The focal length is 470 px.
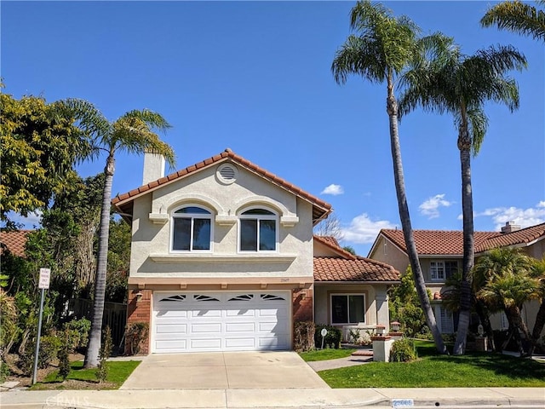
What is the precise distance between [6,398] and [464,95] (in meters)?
16.3

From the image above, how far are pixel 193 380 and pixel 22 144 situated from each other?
915cm

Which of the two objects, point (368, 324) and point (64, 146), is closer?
point (64, 146)

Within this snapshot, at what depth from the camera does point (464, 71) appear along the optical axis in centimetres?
1684

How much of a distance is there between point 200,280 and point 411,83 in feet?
35.0

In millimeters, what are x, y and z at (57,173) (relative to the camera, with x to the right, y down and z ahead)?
(-7578, -1095, 16641)

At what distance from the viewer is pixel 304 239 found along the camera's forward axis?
18094mm

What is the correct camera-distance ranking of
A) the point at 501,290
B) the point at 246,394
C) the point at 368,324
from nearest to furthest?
the point at 246,394 < the point at 501,290 < the point at 368,324

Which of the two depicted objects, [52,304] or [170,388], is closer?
[170,388]

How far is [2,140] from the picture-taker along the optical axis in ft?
47.4

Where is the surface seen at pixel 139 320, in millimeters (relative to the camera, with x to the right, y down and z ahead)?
(-4675, 4077, 16562)

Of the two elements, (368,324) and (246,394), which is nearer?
(246,394)

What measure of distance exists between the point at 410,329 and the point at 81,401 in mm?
19933

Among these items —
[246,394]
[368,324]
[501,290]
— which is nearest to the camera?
[246,394]

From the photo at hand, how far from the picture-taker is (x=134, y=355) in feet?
53.1

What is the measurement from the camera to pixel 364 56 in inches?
689

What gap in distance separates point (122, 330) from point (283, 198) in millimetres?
8510

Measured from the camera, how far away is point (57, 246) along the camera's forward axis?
17.6 meters

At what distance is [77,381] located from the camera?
11586 millimetres

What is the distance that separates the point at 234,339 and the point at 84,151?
838cm

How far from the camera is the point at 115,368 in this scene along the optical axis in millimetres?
13523

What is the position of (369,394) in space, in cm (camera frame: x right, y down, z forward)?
(221, 435, 1078)

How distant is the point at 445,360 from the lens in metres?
14.6
